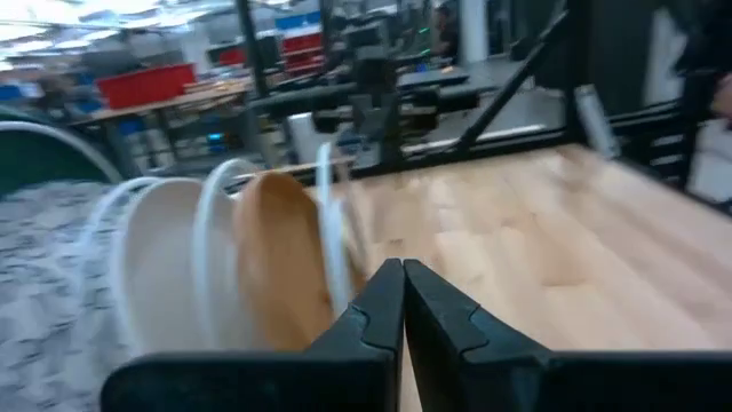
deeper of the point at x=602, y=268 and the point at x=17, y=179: The point at x=602, y=268.
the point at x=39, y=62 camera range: 2.76m.
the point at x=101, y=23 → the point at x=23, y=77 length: 0.70m.
